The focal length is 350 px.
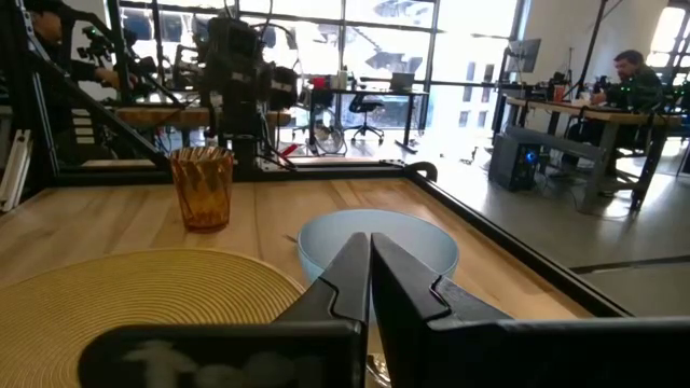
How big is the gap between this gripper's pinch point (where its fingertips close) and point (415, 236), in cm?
33.5

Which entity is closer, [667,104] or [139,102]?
[139,102]

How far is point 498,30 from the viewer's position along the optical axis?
4.348 meters

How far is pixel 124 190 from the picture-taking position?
2.146 ft

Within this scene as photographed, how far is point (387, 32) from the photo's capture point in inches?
166.49

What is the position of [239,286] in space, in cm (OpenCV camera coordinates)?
(-11.4, 10.5, 39.3)

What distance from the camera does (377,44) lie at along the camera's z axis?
426.0 centimetres

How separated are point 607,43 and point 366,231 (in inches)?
168.10

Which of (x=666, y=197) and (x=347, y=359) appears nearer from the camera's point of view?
(x=347, y=359)

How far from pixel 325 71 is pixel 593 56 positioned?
9.267ft

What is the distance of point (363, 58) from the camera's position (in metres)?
4.289

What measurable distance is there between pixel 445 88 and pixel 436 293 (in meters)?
4.888

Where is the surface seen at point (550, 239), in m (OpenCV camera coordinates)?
(1.412, 0.323, 2.373)

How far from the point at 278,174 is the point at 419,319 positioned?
2.312 feet

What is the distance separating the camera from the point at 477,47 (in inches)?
173.59

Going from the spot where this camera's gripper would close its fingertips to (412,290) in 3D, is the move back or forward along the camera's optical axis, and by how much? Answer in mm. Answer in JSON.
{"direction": "back", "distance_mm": 39}

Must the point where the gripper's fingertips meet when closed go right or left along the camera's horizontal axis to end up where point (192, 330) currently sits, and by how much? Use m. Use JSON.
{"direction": "left", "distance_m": 0.026}

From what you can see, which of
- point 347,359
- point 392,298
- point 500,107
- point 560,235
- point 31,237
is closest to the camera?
point 347,359

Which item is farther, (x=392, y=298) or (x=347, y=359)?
(x=392, y=298)

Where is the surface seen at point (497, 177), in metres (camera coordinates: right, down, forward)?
(1.494, -0.142, 3.376)

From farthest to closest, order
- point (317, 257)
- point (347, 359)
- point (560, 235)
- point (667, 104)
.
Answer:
point (667, 104) > point (560, 235) > point (317, 257) > point (347, 359)

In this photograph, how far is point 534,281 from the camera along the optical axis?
0.437 m

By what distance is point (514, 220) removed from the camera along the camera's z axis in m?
2.656

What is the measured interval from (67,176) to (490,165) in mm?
3494

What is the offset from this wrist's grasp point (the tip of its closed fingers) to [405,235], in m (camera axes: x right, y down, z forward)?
(0.069, 0.036, 0.332)

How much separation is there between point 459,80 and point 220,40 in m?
4.492

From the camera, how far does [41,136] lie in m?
0.611
